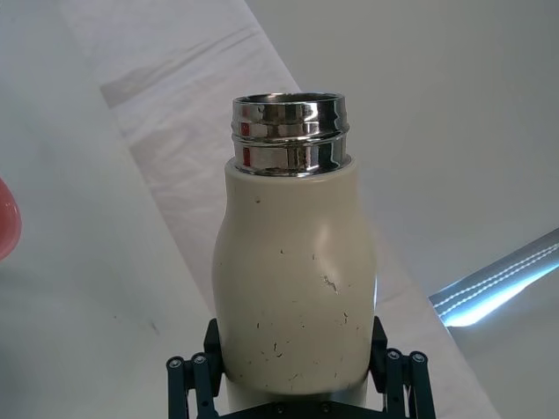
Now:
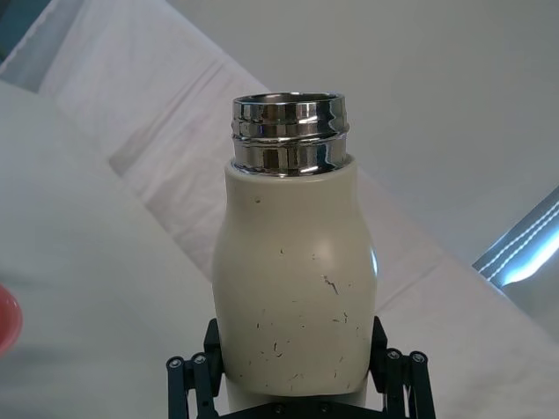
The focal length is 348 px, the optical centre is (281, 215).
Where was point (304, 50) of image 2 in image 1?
[334, 50]
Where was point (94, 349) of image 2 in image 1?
[58, 284]
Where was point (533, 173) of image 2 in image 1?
[499, 235]
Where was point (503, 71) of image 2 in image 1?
[503, 135]
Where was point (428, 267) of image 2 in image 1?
[394, 292]
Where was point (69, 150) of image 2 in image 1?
[65, 62]
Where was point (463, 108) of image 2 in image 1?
[460, 156]
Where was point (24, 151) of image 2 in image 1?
[16, 43]
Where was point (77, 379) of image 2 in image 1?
[36, 313]
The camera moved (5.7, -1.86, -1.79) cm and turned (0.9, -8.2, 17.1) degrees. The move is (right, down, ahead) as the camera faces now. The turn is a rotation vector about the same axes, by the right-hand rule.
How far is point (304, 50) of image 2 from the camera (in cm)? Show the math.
In image 1: (334, 50)
Lens distortion: small
Corrected for the turn = (334, 50) rotated by (-0.9, 8.2, -17.1) degrees = (333, 37)
Shift in x = 333 - 304 = 29 px
Pixels from centre = 333 - 281 = 52 px
Depth = (focal length · move right - pixels from centre · move ahead) / shift = (348 · 5.7 - 52 · (-1.79)) / 29 = (1983.6 - (-93.08)) / 29 = 2076.68 / 29 = 71.6 cm
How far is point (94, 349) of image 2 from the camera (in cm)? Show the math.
In image 1: (58, 284)
Lens distortion: small
Corrected for the turn = (58, 284) rotated by (-0.9, 8.2, -17.1) degrees = (149, 336)
Shift in x = 149 - 94 = 55 px
Pixels from centre = 149 - 281 = -132 px
Depth = (focal length · move right - pixels from centre · move ahead) / shift = (348 · 5.7 - (-132) · (-1.79)) / 55 = (1983.6 - 236.28) / 55 = 1747.32 / 55 = 31.8 cm
